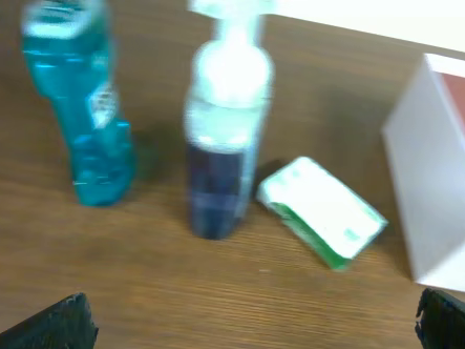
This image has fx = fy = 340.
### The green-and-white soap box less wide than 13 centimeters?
yep

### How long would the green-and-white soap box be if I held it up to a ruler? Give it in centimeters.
about 8.8 centimeters

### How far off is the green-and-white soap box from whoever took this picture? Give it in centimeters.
about 26.0 centimeters

